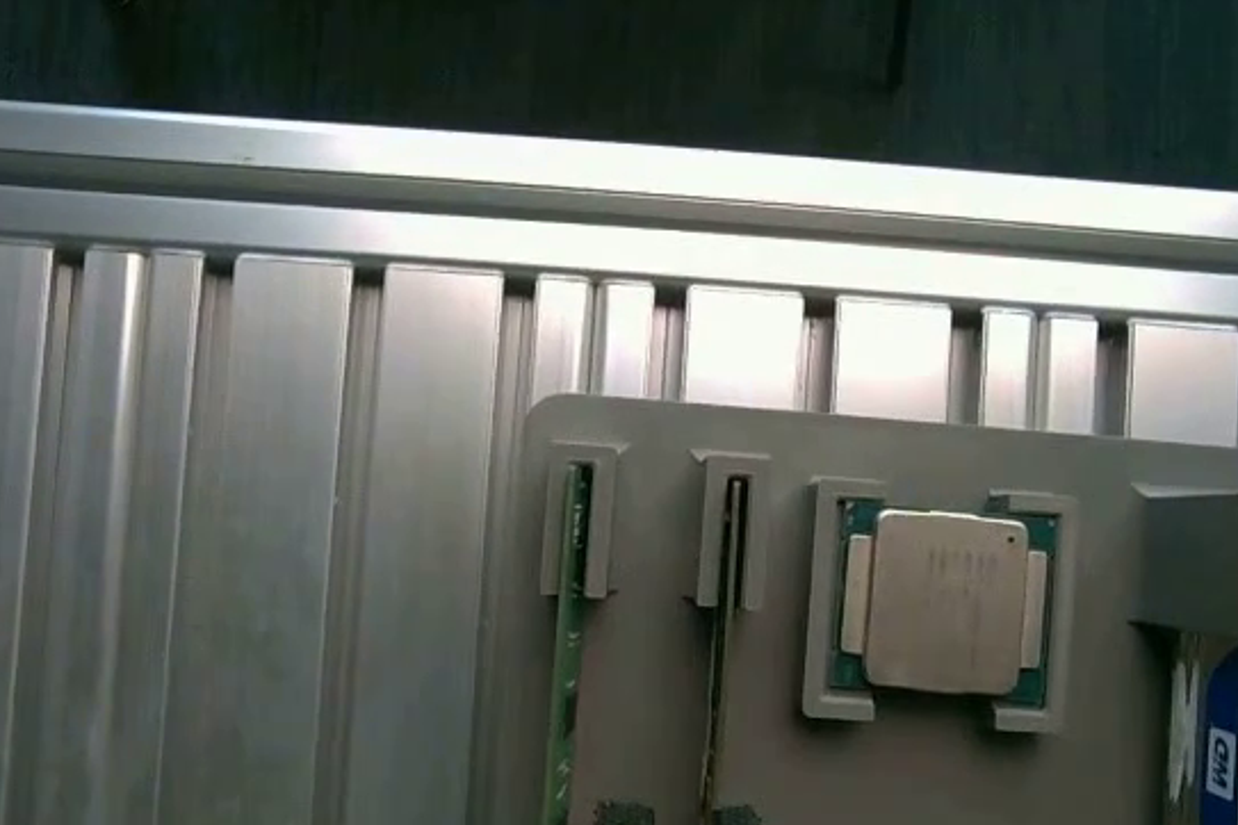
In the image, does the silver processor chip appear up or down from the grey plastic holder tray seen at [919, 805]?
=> up
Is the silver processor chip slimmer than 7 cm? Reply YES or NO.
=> YES
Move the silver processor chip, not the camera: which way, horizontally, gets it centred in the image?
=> left
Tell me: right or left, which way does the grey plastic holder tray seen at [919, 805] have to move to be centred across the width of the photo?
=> left
